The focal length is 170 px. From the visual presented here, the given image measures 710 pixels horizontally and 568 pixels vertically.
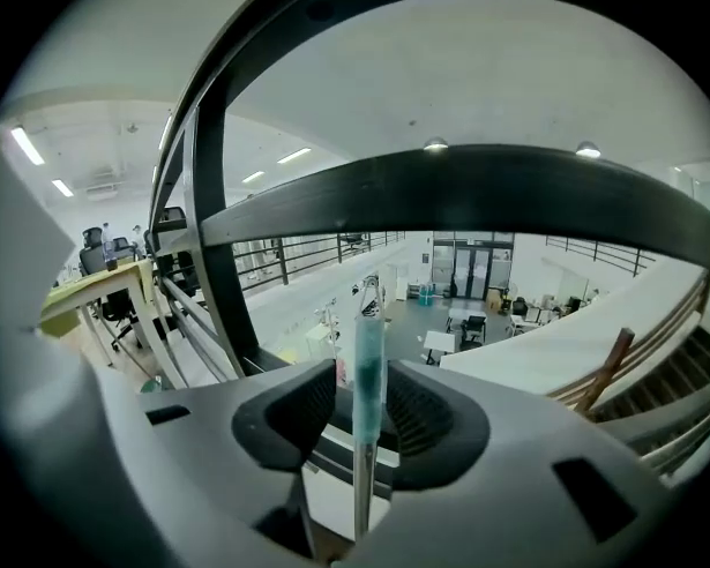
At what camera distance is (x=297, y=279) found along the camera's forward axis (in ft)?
7.75

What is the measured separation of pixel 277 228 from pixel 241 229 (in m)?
0.04

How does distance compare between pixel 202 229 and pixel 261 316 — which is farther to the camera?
pixel 261 316

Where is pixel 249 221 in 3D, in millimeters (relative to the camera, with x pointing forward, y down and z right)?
(100, -40, -68)

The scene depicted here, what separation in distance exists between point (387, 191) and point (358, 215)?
1.4 centimetres

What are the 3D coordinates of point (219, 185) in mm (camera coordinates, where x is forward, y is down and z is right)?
(160, -115, -161)

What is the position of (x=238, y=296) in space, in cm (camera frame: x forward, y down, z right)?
(20.3, 1.7, -15.1)

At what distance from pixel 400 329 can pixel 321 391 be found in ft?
17.09

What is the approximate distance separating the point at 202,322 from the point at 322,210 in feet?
1.33

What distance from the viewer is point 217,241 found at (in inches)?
5.35

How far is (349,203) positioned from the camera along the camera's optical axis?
6.5 cm

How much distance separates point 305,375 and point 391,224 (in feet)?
0.27

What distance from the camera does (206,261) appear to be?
164mm

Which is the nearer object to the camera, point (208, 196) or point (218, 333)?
point (208, 196)

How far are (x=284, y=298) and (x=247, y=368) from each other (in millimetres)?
1791

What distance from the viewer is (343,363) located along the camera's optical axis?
154.48 inches

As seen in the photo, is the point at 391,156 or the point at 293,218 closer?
the point at 391,156

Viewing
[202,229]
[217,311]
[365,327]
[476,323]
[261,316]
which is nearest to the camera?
[365,327]

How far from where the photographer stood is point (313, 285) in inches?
91.16

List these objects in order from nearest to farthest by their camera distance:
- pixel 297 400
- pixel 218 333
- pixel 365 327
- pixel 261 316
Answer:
pixel 297 400, pixel 365 327, pixel 218 333, pixel 261 316

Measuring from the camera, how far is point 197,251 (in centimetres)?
16.5

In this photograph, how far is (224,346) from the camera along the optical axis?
0.731 feet

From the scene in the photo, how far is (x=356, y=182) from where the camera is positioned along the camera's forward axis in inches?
2.39
